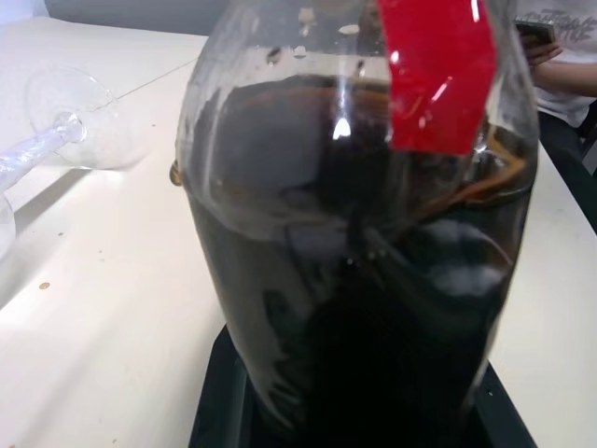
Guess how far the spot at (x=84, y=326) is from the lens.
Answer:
Around 162 mm.
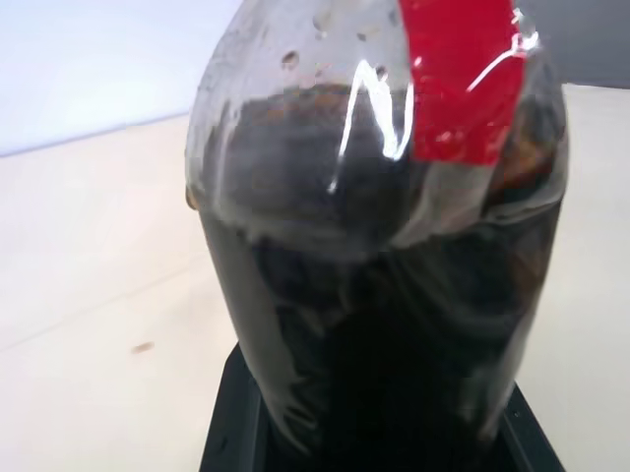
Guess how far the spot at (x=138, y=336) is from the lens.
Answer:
Around 209 mm.
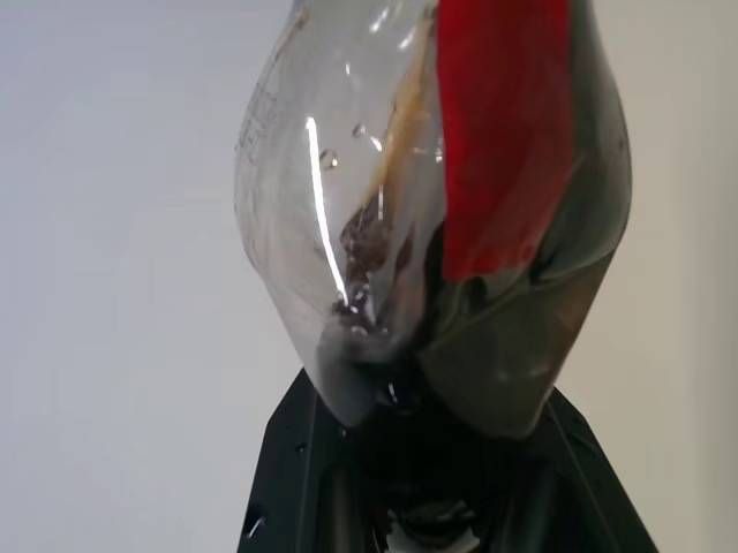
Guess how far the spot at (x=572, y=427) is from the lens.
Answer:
Around 73 mm.
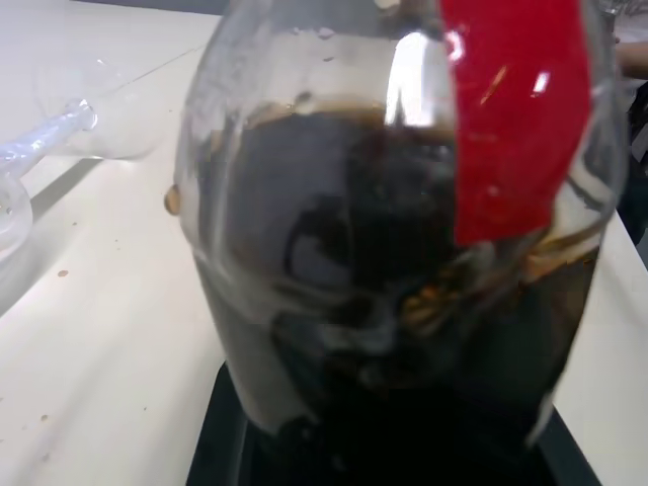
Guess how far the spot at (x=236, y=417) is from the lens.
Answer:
Around 68 mm.
